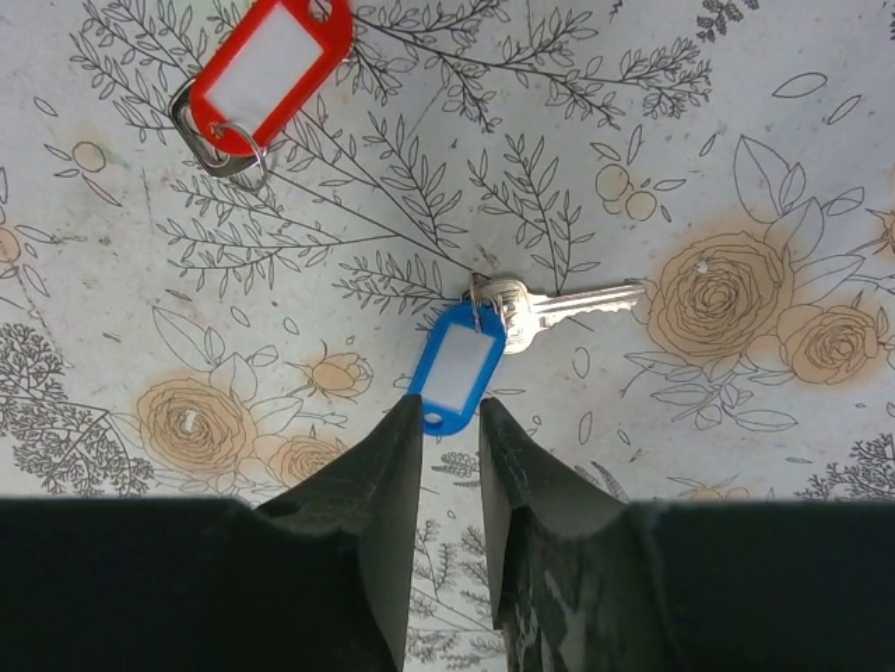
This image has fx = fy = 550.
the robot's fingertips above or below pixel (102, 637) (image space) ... above
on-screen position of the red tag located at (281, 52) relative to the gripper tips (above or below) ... above
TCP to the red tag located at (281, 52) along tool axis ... 54 millimeters
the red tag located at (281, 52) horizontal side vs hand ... left
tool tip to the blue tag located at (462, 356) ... 23 millimeters
